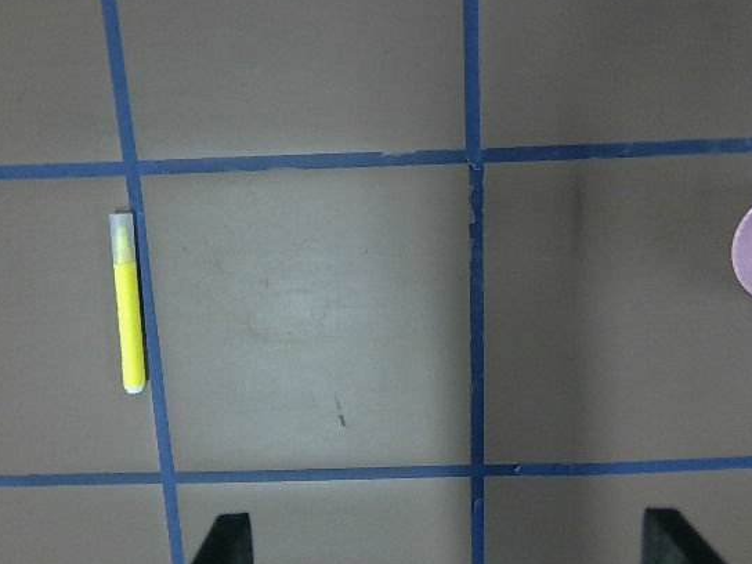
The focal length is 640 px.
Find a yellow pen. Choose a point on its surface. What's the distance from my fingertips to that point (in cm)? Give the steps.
Where the fingertips would meet: pixel (443, 524), depth ≈ 16.0 cm
Yellow pen: pixel (120, 221), depth ≈ 45.3 cm
Ahead = object depth - fingertip depth = 45.3 - 16.0 = 29.3 cm
Right of the fingertips ≈ -20.5 cm
Down from the fingertips ≈ -10.9 cm
Total distance = √(ahead² + right² + down²) = √(29.3² + (-20.5)² + (-10.9)²) = 37.4 cm
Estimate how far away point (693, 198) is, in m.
0.450
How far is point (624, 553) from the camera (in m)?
0.513
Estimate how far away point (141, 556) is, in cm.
52.1
